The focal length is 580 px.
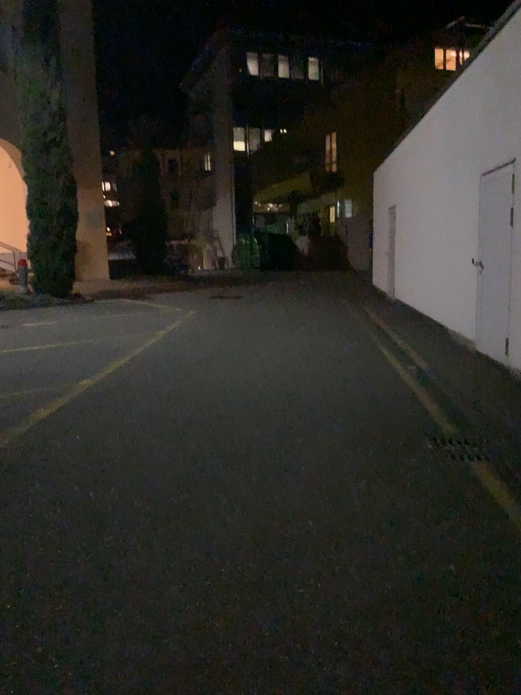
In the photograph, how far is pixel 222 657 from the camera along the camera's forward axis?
1.98 metres

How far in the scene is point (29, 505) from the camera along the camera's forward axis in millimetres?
3137

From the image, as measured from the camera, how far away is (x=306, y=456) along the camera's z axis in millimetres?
3854

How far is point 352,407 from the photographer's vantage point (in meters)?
4.72

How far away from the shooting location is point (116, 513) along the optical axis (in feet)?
10.0

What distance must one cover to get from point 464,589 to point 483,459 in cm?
153

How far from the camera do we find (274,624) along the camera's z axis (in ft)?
7.15

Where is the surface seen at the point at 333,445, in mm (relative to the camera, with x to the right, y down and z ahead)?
(517, 732, 4023)

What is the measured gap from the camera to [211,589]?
2.40 metres

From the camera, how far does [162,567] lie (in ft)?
8.38

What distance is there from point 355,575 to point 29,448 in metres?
2.45

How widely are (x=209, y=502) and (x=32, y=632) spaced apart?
121 cm

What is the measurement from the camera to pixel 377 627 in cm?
217

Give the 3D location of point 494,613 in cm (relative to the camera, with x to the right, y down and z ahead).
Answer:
(92, 107, 227)

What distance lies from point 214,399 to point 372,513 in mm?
2096

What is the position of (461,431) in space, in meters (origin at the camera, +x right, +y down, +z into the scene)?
(1.49, 0.68, 4.26)

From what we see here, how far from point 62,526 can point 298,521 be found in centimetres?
119

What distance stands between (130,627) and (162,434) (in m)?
2.08
